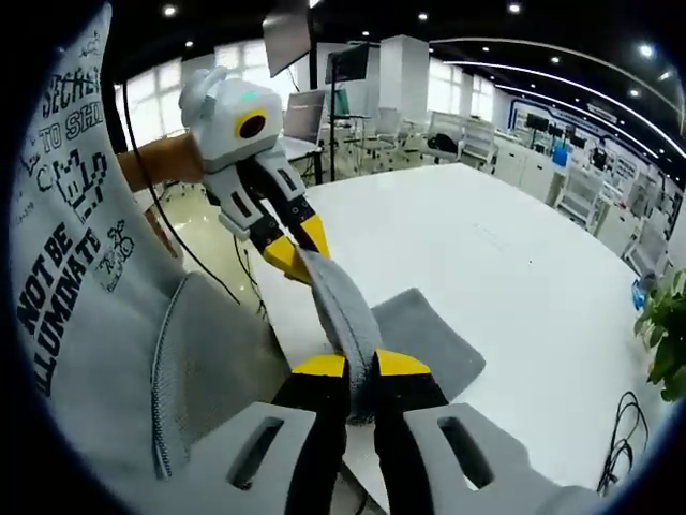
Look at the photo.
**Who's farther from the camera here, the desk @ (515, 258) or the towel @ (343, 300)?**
The desk

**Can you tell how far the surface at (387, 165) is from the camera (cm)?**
About 345.4 cm

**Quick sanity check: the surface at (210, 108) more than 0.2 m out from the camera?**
Nope

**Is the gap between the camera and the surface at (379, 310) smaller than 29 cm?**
Nope

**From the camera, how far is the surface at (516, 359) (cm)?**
About 27.6 cm

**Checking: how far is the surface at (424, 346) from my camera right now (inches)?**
About 12.6 in

